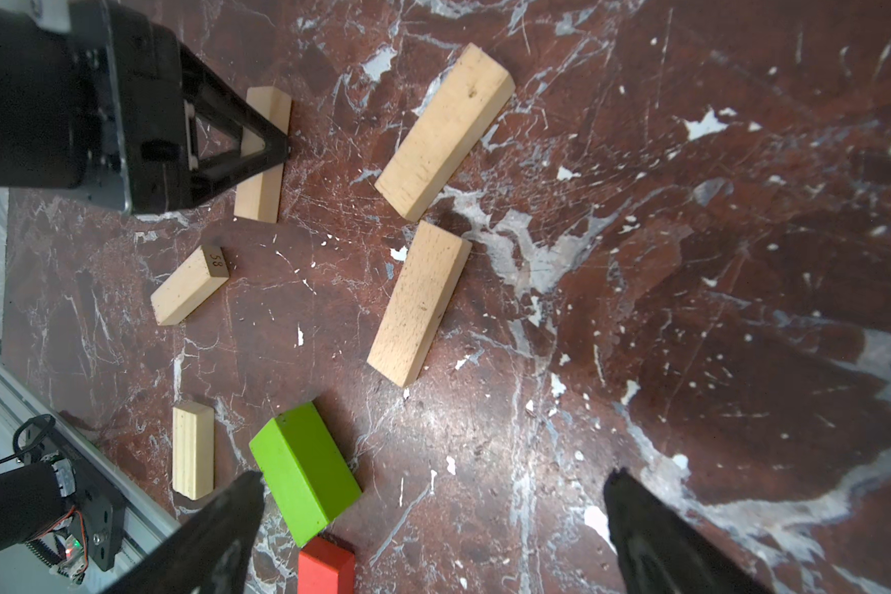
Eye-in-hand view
Suppose the right side of the image were blacked out. Would the light plank @ (200, 274) be hidden?
A) yes
B) no
B
To approach the light plank @ (200, 274) from its side facing away from the gripper, should you come in from the left or right, in the camera's view?
A) right
B) left
B
